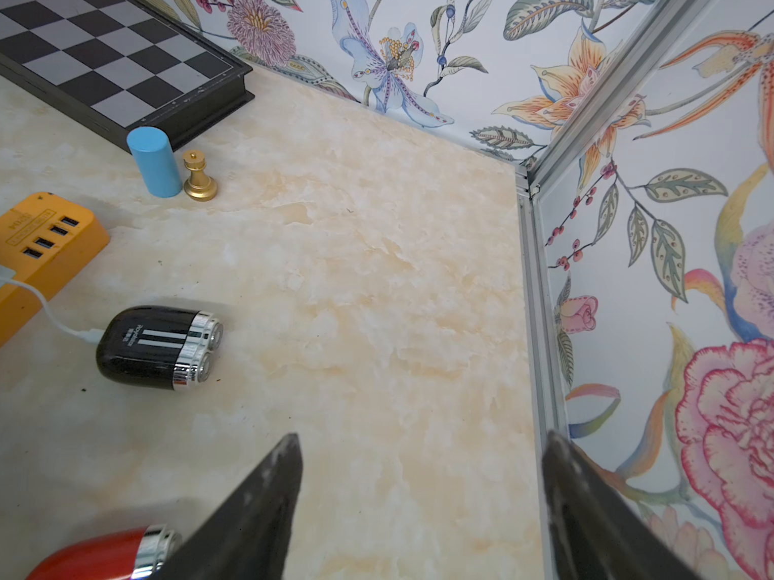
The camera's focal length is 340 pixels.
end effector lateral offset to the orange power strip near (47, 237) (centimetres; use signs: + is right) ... -29
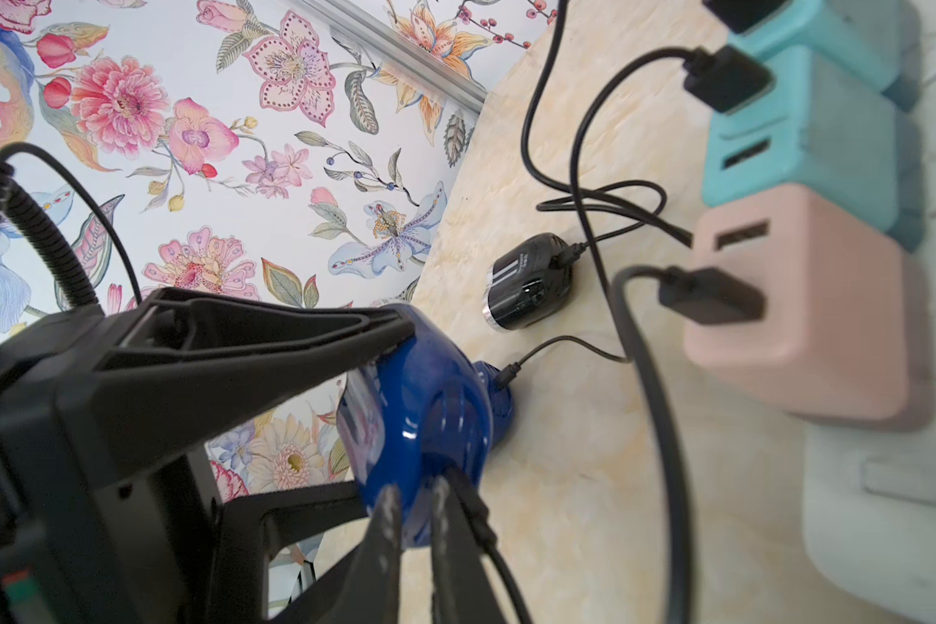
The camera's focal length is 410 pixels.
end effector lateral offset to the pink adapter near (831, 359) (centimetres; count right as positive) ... +8
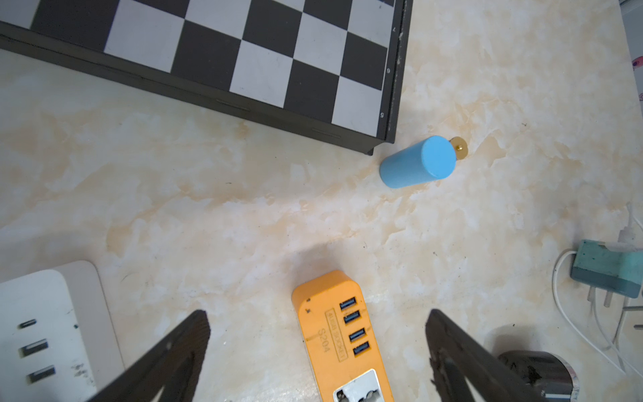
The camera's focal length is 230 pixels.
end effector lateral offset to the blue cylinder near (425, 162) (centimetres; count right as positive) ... +7
